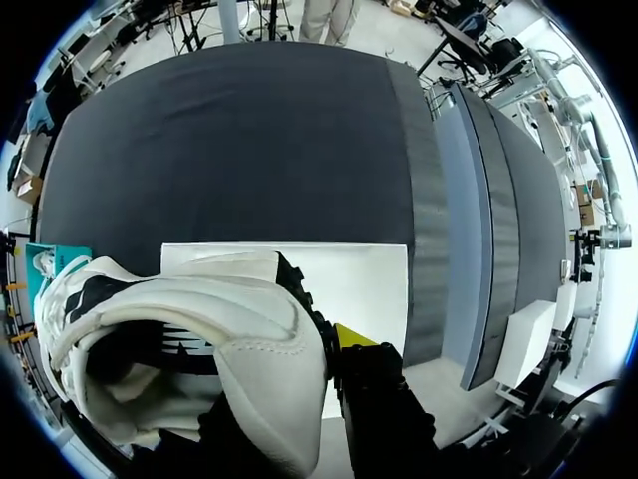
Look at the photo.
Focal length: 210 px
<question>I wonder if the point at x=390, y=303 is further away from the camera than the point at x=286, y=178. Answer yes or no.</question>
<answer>No.</answer>
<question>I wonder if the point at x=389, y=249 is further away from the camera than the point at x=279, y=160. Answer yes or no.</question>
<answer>No.</answer>
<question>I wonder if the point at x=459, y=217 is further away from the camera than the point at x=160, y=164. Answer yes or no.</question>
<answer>Yes.</answer>
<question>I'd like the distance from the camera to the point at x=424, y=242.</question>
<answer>About 0.472 m.</answer>
